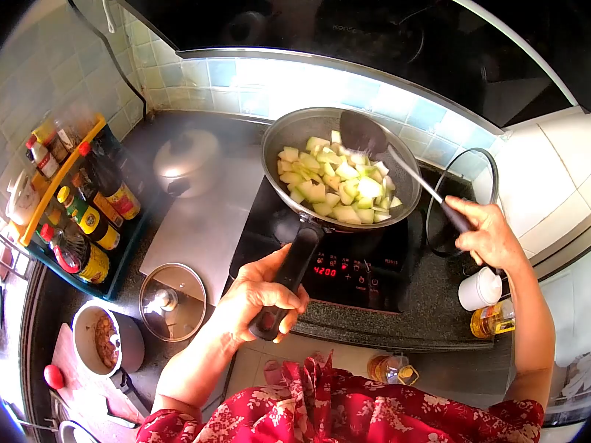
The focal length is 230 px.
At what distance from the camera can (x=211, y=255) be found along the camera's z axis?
20.19 inches

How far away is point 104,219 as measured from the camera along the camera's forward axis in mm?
424

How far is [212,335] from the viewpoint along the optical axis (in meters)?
0.218

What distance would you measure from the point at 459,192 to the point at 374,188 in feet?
1.598

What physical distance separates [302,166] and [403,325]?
44.5 centimetres

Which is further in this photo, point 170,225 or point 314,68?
point 170,225

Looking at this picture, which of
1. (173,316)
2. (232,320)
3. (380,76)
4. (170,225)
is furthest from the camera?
(170,225)

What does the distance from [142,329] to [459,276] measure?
2.932 feet

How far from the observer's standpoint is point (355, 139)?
407mm

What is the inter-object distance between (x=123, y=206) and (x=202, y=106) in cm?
43.0

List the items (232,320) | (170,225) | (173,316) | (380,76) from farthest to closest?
1. (170,225)
2. (173,316)
3. (380,76)
4. (232,320)

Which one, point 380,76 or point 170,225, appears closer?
point 380,76

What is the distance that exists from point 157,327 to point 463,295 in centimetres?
82.9

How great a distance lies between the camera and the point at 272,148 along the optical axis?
430mm

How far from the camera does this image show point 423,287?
0.530 meters

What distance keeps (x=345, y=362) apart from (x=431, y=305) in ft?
2.833

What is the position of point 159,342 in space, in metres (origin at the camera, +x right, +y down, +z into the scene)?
(-0.325, 0.289, 0.413)

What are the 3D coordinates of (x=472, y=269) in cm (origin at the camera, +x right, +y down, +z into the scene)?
(52.1, 14.1, 50.8)

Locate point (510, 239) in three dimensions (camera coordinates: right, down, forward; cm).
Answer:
(26.2, 2.1, 18.2)

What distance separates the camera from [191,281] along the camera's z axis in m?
0.495

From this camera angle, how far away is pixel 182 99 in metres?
0.653

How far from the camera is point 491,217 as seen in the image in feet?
0.663
